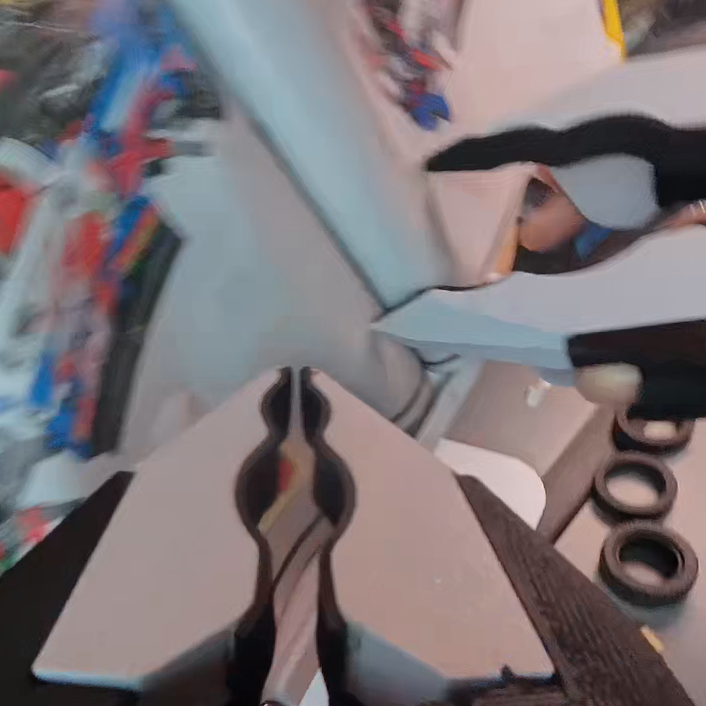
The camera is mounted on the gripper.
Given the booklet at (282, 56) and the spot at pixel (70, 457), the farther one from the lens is the booklet at (282, 56).
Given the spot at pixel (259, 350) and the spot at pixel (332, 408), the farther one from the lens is the spot at pixel (259, 350).
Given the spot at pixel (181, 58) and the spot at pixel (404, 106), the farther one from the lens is the spot at pixel (404, 106).
